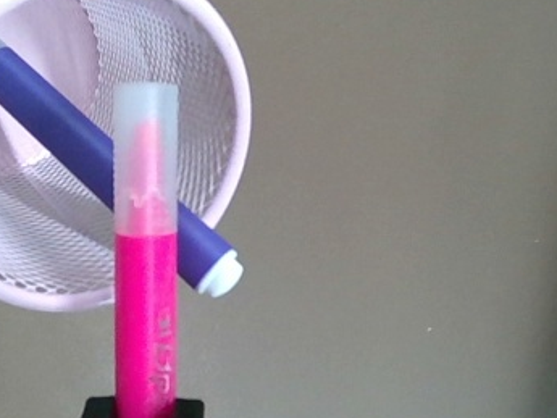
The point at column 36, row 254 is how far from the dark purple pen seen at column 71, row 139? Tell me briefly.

It's about 3.6 centimetres.

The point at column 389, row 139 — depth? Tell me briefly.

Its depth is about 38.0 centimetres.

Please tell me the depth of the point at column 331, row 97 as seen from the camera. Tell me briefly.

33.6 centimetres or so.

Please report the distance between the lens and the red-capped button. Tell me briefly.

I don't see the red-capped button anywhere in the frame.

